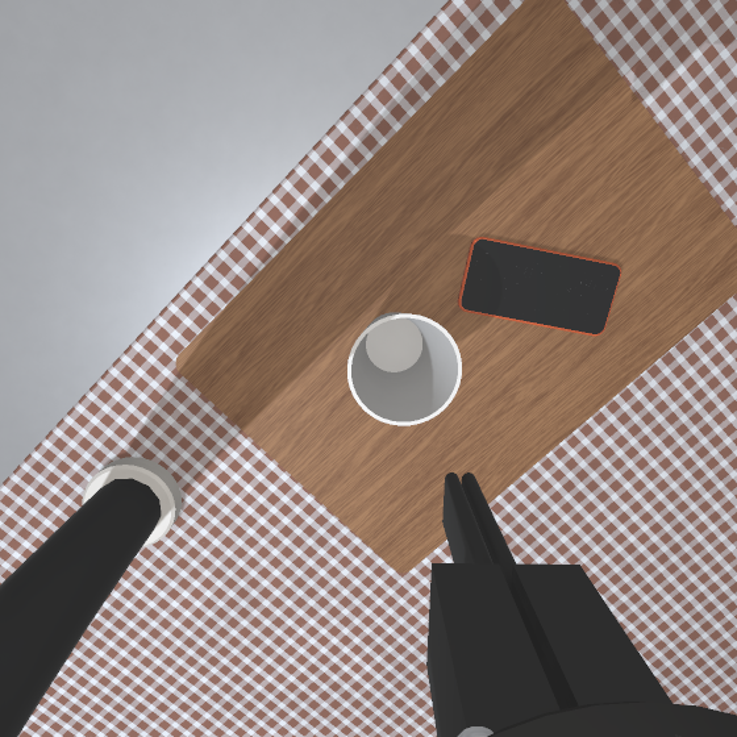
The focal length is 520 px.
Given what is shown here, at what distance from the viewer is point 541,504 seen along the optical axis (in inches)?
21.27

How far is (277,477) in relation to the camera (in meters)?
0.526

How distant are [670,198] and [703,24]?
0.141 metres

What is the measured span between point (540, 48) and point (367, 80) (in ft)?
2.697

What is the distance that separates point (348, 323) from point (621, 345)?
265mm

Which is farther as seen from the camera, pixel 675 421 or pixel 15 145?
pixel 15 145

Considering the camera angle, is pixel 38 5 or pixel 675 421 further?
pixel 38 5

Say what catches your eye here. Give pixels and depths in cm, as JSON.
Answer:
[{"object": "phone", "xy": [538, 286], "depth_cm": 47.8}, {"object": "cup", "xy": [404, 369], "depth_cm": 49.8}]

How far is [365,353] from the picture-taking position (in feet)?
1.576

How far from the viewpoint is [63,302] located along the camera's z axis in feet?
4.118

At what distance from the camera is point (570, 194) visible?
46.8cm

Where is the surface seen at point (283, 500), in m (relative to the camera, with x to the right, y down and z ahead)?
(-0.087, 0.136, 0.532)

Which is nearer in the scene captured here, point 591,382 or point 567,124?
point 567,124

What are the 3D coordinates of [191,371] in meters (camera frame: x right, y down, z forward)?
(-0.170, 0.003, 0.498)

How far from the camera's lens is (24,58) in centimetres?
113.3

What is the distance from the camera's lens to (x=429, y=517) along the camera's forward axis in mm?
539

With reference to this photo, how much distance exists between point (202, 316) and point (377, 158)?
0.215 metres

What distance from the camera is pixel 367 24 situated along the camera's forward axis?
3.719 feet
